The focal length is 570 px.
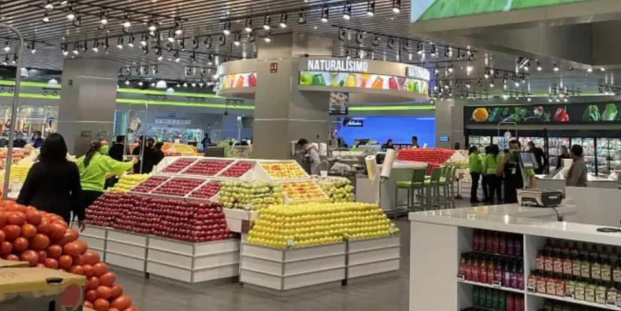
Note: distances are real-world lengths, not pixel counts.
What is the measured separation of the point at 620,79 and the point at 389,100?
714 cm

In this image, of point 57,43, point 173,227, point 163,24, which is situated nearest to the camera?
point 173,227

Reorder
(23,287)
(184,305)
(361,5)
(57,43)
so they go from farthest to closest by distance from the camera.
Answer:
(57,43) → (361,5) → (184,305) → (23,287)

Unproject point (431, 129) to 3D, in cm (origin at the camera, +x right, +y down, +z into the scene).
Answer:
(652, -138, 3054)

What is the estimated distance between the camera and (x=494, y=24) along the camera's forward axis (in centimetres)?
383

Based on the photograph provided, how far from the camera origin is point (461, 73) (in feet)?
61.1

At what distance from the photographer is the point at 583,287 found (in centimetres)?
372

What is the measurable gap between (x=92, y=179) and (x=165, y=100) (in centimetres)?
2378

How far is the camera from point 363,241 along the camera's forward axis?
6804mm

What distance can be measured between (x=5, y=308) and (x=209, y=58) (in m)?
17.6

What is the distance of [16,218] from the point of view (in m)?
2.71

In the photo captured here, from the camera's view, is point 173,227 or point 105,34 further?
point 105,34

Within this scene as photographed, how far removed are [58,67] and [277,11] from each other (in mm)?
13790

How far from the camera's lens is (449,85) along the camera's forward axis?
21378 mm

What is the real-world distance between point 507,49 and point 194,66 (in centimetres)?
1696

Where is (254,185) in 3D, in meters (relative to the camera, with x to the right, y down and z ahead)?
(-0.69, 0.37, 6.99)

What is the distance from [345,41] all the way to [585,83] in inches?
368

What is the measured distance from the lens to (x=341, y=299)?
5.89m

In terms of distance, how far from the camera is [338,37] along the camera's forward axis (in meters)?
13.2

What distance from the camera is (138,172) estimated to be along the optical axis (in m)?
11.8

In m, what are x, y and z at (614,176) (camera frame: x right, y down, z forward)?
(6.72, 0.46, 12.48)

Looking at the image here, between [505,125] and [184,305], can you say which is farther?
[505,125]

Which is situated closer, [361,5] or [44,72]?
[361,5]
